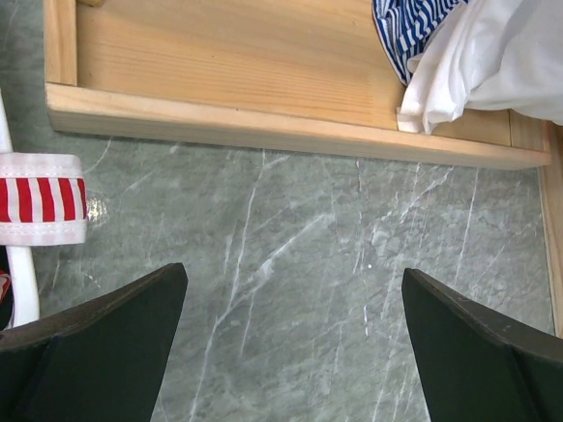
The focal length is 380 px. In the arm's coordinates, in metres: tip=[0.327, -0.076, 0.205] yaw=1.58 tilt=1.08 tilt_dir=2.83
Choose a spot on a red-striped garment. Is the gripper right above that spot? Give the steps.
Red-striped garment: at (39, 198)
Where the gripper would land: (185, 272)
Gap right in the image ≈ -0.094 m
Gap up in the image ≈ 0.035 m
Image right, in the arm's axes = (cos(yaw), sin(yaw)) = (cos(1.58), sin(1.58)) = (-0.009, 1.000)
Image up, in the arm's axes = (-sin(yaw), cos(yaw)) = (-1.000, -0.009)
Move = gap right × image right + gap up × image up = -0.094 × (-0.009, 1.000) + 0.035 × (-1.000, -0.009) = (-0.034, -0.094) m
Goal = tip + move = (0.327, -0.076) + (-0.034, -0.094) = (0.293, -0.170) m
Length of the move = √((-0.034)² + (-0.094)²) = 0.100 m
Lined up (within 0.02 m)? 0.100 ≥ 0.02, so no
